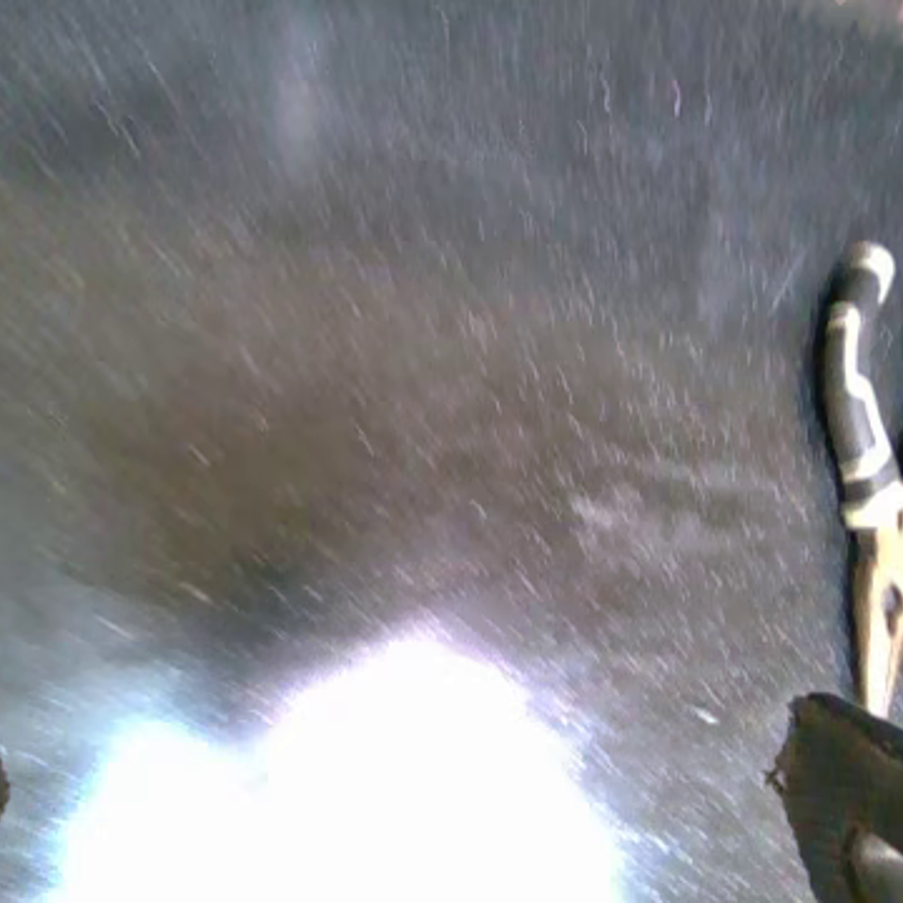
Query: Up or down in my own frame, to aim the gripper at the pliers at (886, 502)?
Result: down
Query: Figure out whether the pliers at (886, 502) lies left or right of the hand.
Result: right
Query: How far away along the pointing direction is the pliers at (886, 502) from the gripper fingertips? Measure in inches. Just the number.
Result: 8.5
